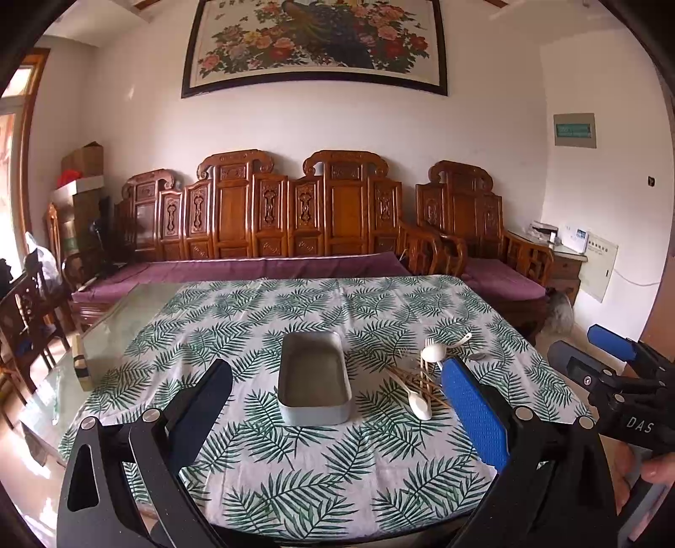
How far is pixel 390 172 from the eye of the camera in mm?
1521

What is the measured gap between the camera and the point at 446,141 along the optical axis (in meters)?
1.440

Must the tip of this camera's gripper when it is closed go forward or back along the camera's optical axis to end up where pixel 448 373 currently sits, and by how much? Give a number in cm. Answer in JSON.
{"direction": "back", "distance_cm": 2.2}

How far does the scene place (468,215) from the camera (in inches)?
61.41

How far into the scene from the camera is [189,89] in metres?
1.150

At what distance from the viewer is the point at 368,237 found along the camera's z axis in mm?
1556

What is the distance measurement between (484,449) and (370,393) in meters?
0.419

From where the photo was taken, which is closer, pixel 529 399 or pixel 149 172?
pixel 529 399

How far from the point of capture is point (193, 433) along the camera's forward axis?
0.240ft

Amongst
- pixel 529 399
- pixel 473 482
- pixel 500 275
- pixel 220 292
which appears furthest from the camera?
pixel 500 275

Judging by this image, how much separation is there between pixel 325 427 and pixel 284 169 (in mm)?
1486

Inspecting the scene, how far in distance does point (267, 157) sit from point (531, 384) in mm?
1645

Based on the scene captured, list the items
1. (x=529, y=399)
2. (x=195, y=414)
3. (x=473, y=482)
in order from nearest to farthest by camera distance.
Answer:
(x=195, y=414)
(x=473, y=482)
(x=529, y=399)

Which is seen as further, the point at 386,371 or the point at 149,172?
the point at 149,172

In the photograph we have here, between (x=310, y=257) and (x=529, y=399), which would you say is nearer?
(x=529, y=399)

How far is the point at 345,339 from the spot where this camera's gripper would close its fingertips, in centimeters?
49.9

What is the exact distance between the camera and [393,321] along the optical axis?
696mm

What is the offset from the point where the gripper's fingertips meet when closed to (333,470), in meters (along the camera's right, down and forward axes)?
(-0.005, 0.234, 0.183)

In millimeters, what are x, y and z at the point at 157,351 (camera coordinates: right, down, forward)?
(-448, 161, 522)

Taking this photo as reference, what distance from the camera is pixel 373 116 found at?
1.369m

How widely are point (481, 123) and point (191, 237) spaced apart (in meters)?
2.158

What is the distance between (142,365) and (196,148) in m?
1.486

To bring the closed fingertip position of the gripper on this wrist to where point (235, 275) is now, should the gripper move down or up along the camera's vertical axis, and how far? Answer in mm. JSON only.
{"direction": "up", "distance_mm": 94}

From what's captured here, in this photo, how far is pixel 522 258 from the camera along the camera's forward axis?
53.61 inches

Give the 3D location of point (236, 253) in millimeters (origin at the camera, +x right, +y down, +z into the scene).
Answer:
(-625, -210, 1517)

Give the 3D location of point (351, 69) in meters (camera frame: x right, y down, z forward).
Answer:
(0.088, -1.374, 1.209)

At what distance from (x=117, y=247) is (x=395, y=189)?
6.756ft
